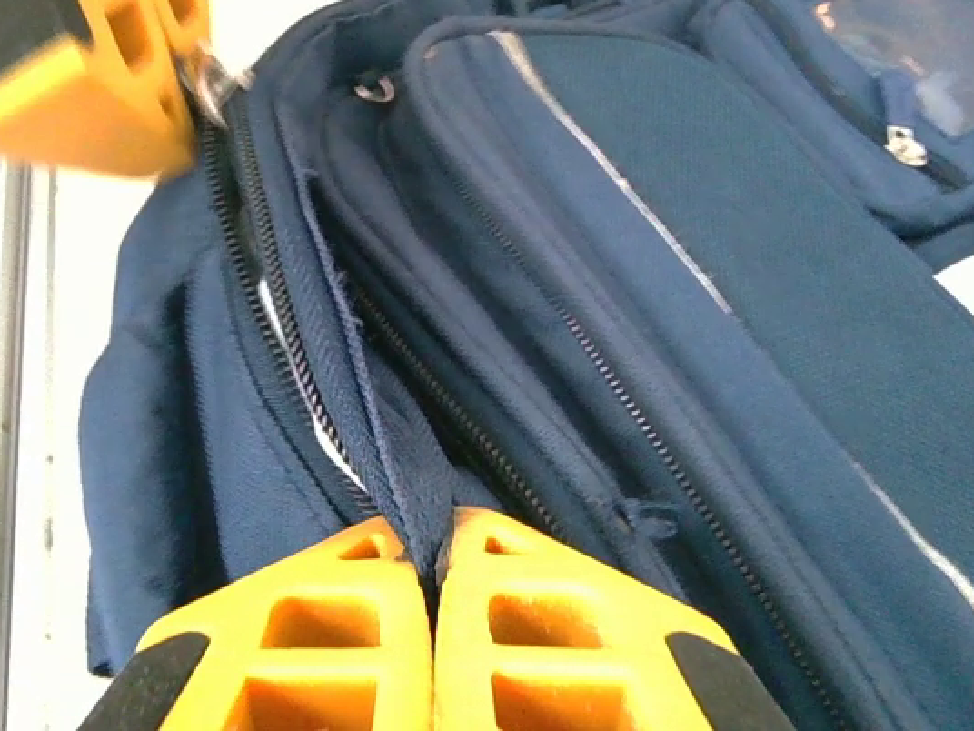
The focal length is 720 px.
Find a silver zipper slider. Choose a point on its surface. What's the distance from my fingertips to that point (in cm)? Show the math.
Where the fingertips would meet: pixel (439, 548), depth ≈ 9.4 cm
Silver zipper slider: pixel (904, 148), depth ≈ 25.3 cm
Forward = object depth - fingertip depth = 25.3 - 9.4 = 15.9 cm
Right of the fingertips ≈ 16.7 cm
Down from the fingertips ≈ -8.5 cm
Total distance = sqrt(forward^2 + right^2 + down^2) = sqrt(15.9^2 + 16.7^2 + (-8.5)^2) = 24.6 cm
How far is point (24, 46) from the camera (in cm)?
10.4
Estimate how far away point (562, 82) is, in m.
0.187
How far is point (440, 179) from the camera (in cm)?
16.0
